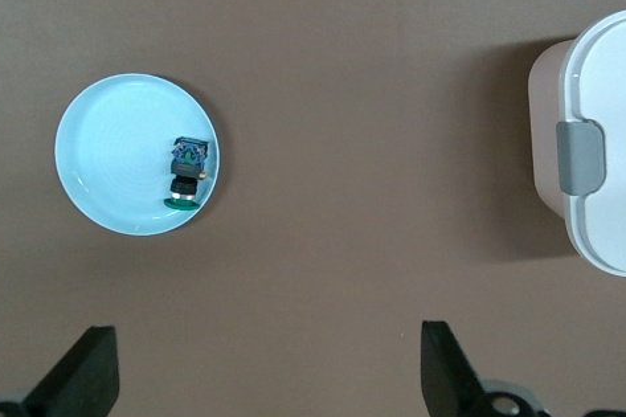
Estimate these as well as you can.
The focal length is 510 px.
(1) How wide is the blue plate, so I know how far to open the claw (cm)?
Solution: 18.6 cm
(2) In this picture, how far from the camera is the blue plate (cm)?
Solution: 58.8 cm
